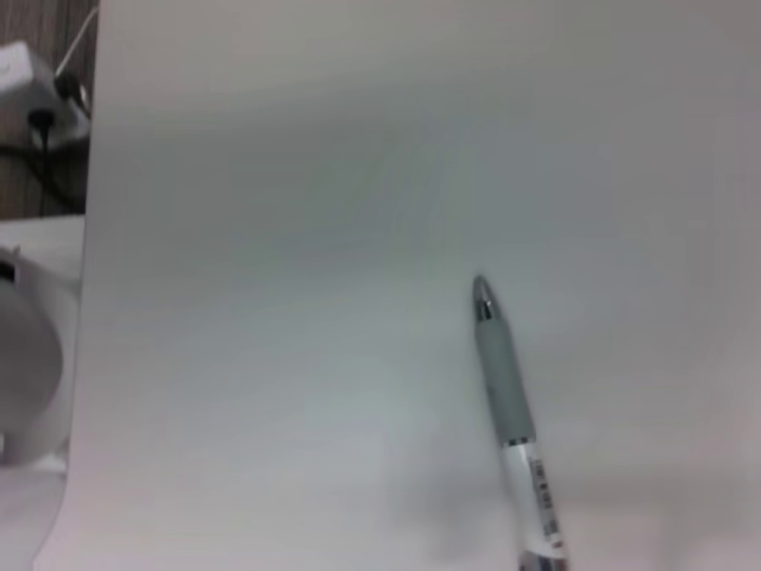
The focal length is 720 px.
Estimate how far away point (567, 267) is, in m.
0.243
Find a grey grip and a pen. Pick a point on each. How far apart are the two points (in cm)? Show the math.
Grey grip: at (508, 403), depth ~ 22.2 cm
Pen: at (542, 547), depth ~ 20.6 cm
Offset in the image plane ~ 3.9 cm
Depth offset = 22.2 - 20.6 = 1.6 cm
Total distance = sqrt(offset in the image plane**2 + depth offset**2) = sqrt(3.9**2 + 1.6**2) = 4.2 cm
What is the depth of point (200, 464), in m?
0.239
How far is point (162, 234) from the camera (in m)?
0.263
